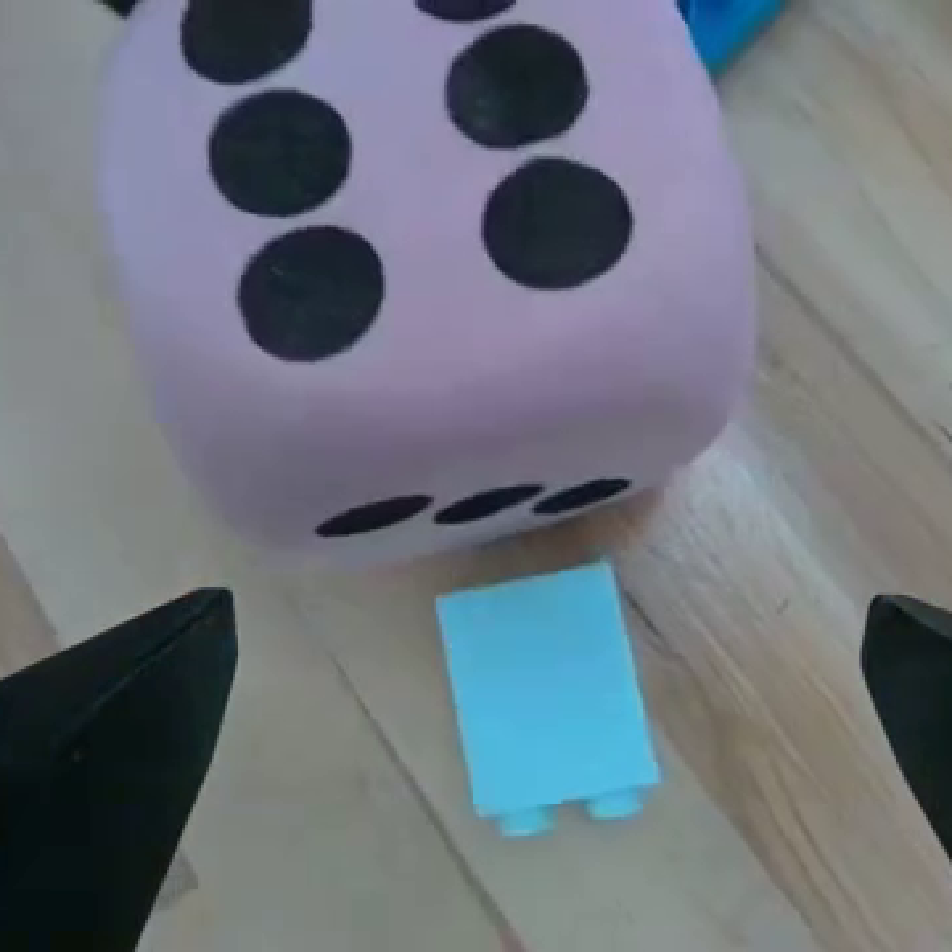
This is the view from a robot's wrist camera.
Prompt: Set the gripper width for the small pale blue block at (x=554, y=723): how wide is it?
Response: 3.1 cm

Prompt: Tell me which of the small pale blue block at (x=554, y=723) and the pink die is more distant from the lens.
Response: The small pale blue block

